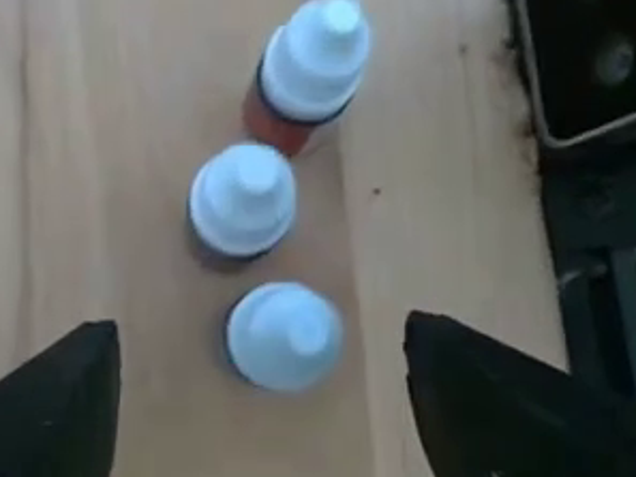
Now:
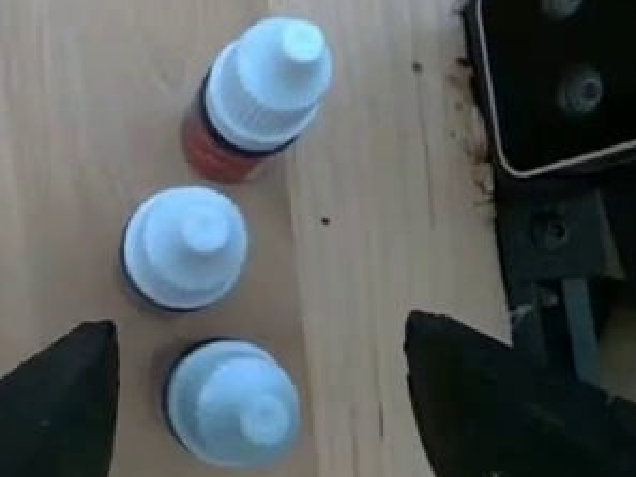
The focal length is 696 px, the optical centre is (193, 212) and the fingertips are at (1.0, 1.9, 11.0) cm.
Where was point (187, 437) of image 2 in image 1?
[246, 368]
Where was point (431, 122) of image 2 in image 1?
[477, 101]
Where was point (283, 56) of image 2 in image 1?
[326, 28]
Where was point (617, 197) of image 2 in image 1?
out of view
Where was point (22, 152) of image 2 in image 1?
[101, 130]
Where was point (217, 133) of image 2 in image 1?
[272, 106]
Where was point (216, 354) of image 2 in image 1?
[266, 287]
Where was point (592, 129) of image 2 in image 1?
[624, 96]
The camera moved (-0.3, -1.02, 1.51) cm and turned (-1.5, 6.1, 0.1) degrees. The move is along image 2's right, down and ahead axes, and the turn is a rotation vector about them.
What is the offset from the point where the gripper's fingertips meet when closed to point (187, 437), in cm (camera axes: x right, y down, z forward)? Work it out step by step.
In image 1: (246, 368)
Lens distortion: small
Corrected for the turn = (246, 368) rotated by (1.5, -6.1, -0.1) degrees = (172, 349)
Parallax in y = 349 − 437 = -88 px
Pixels from centre = 349 − 212 = 137 px
Depth = (focal length × move down − pixels from centre × move ahead) ÷ parallax = (696 × (-1.02) − 137 × 1.51) ÷ (-88) = (-709.92 − 206.87) ÷ (-88) = -916.79 ÷ (-88) = 10.4 cm
Right of the camera = (x − centre x) × depth ÷ focal length = (187 − 193) × 10.4 ÷ 696 = -0.1 cm
Down from the camera = (y − centre y) × depth ÷ focal length = (437 − 212) × 10.4 ÷ 696 = 3.4 cm
From the fingertips = (right, down, depth) − fingertips = (-0.1, 3.4, 10.4) − (1.0, 1.9, 11.0) = (-1.1, 1.5, -0.6) cm
Would the fingertips close on that exact spot? maybe
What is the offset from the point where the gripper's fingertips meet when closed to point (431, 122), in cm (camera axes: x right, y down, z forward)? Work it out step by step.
In image 1: (477, 101)
Lens distortion: small
Corrected for the turn = (477, 101) rotated by (1.5, -6.1, -0.1) degrees = (395, 86)
Parallax in x = 395 − 431 = -36 px
Pixels from centre = 395 − 193 = 202 px
Depth = (focal length × move right − pixels from centre × move ahead) ÷ parallax = (696 × (-0.3) − 202 × 1.51) ÷ (-36) = (-208.8 − 305.02) ÷ (-36) = -513.82 ÷ (-36) = 14.3 cm
Right of the camera = (x − centre x) × depth ÷ focal length = (431 − 193) × 14.3 ÷ 696 = 4.9 cm
Down from the camera = (y − centre y) × depth ÷ focal length = (122 − 212) × 14.3 ÷ 696 = -1.8 cm
From the fingertips = (right, down, depth) − fingertips = (4.9, -1.8, 14.3) − (1.0, 1.9, 11.0) = (3.9, -3.7, 3.3) cm
Would the fingertips close on that exact spot? no
